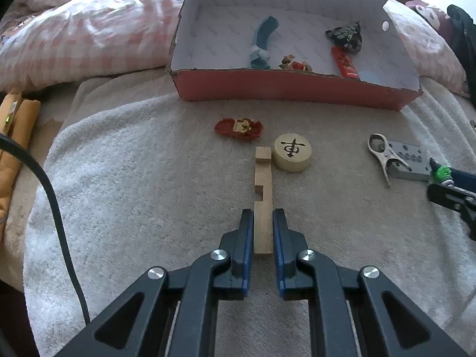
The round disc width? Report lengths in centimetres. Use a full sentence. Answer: The round disc is roughly 3.0 cm across.
